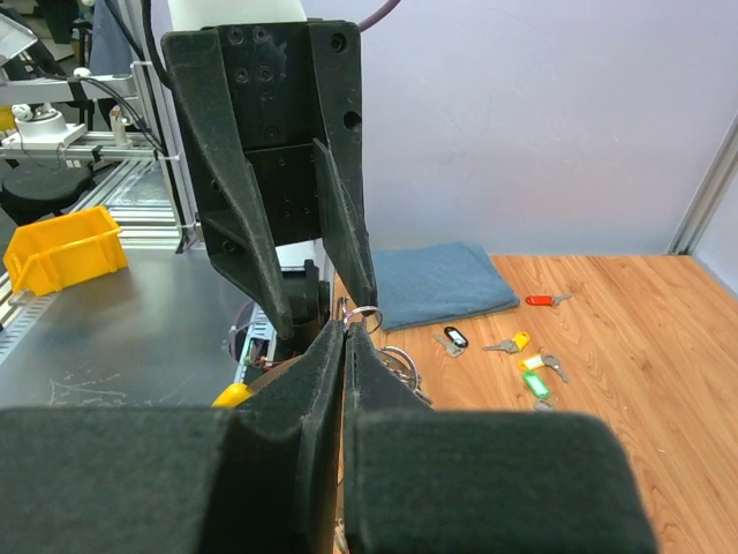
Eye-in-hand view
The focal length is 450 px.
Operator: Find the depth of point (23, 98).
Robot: Roughly 69.1 centimeters.
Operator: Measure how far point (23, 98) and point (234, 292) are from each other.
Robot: Roughly 44.0 centimeters.
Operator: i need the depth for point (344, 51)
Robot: Roughly 18.6 centimeters.
